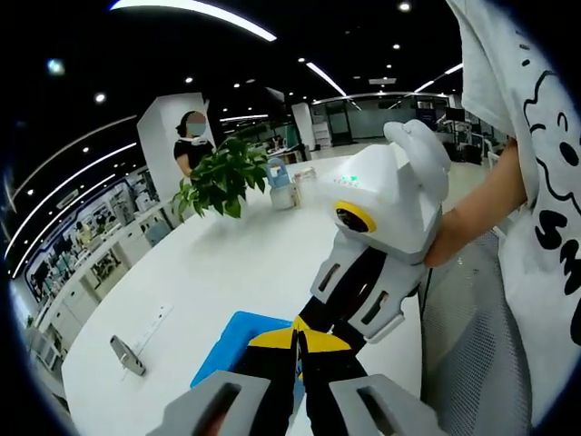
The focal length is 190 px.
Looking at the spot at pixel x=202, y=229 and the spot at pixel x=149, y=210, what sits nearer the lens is the spot at pixel x=202, y=229.
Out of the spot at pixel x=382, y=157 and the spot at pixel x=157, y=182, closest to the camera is the spot at pixel x=382, y=157.
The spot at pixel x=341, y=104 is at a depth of 4.70m.
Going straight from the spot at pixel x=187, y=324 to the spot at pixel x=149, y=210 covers 2.72m.
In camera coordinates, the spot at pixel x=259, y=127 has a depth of 4.79m.
